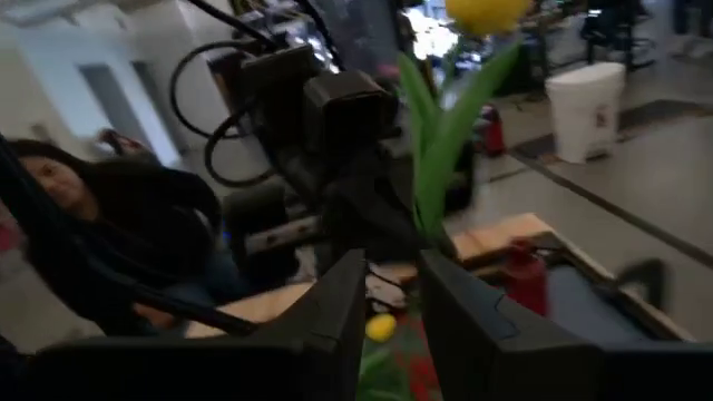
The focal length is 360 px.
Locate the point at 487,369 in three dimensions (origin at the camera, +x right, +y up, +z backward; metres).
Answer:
(0.022, -0.029, -0.063)

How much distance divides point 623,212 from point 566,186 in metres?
0.455

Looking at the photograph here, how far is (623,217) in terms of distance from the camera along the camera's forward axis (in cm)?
202.0

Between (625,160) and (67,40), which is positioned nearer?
(625,160)

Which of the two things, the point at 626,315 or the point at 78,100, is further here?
the point at 78,100

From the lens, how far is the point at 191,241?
1.334 meters

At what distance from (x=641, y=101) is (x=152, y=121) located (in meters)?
5.764

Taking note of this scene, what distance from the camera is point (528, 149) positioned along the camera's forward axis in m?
3.120

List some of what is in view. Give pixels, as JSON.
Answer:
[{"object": "table", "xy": [287, 301]}]

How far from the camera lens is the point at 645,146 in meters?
2.622

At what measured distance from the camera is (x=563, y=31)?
3.937 metres

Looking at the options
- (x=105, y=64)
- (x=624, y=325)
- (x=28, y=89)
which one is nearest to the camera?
(x=624, y=325)

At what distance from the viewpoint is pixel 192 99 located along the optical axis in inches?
186.33

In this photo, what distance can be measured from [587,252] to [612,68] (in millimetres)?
1401

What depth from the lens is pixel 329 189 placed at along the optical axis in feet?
0.741

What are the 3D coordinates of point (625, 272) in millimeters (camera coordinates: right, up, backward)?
(370, -97, -500)

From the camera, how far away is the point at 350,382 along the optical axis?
79 mm

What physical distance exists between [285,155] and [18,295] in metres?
4.426
